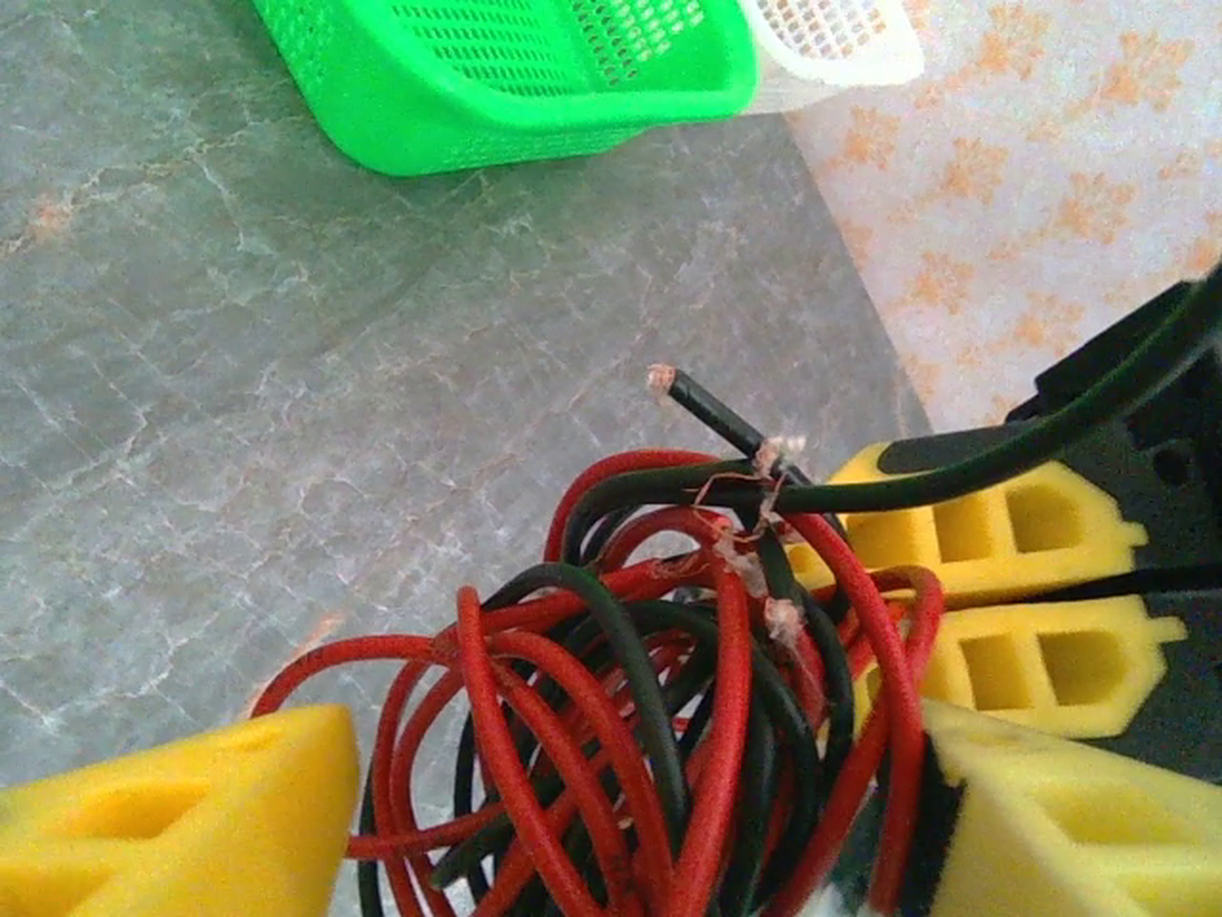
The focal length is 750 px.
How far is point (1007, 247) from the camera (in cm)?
62.0
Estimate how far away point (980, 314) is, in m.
0.649
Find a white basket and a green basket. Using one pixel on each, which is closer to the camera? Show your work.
White basket: pixel (816, 62), depth ≈ 44.5 cm
Green basket: pixel (422, 86), depth ≈ 25.5 cm
Depths: 25.5 < 44.5
Closer: green basket
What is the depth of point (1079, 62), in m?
0.552
